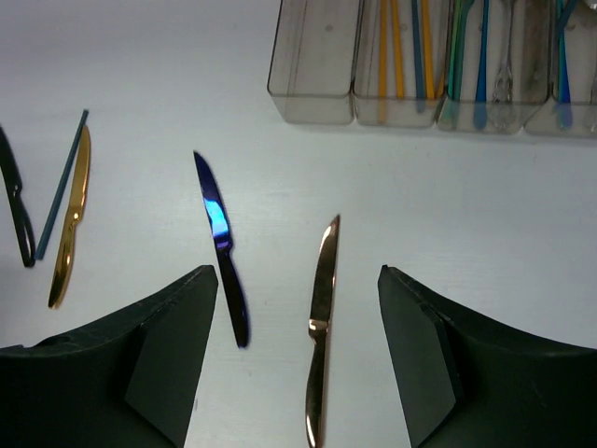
After a 30 cm push forward along its pointing axis, is the end effector still shy of the blue chopstick located at [42, 246]? (Y/N)
=> N
Determine if the end effector, advanced 8 cm along its pointing direction, would still be short of the black knife located at [212, 200]. (Y/N)
=> Y
Lateral offset, tool tip to the black knife located at [212, 200]? Tell me briefly.
=> 9.0 cm left to line up with the black knife located at [212, 200].
Is the blue chopstick located at [42, 246] leftward or rightward of the gripper? Tell me briefly.
=> The answer is left.
